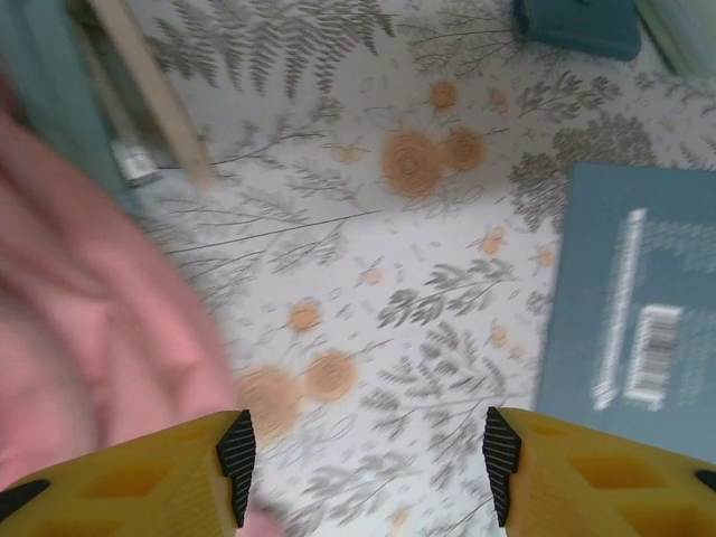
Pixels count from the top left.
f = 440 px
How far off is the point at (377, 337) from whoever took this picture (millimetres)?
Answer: 268
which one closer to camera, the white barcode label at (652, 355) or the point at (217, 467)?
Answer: point at (217, 467)
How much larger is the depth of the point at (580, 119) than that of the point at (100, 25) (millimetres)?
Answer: 117
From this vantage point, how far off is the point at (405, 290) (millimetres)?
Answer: 276
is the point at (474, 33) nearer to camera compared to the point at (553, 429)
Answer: No
